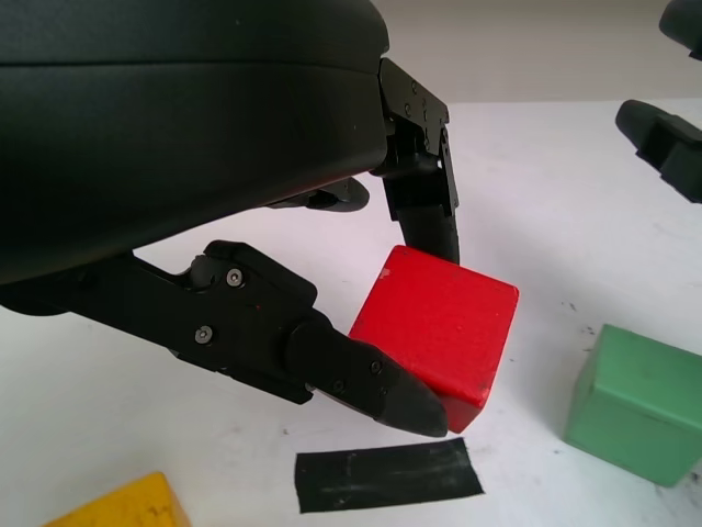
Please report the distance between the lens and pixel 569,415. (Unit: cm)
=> 21.1 centimeters
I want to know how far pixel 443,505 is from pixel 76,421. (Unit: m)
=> 0.188 meters
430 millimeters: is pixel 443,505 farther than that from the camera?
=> no
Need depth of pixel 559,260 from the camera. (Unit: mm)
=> 322 millimeters
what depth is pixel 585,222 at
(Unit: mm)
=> 363 millimeters
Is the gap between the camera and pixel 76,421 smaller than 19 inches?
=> yes
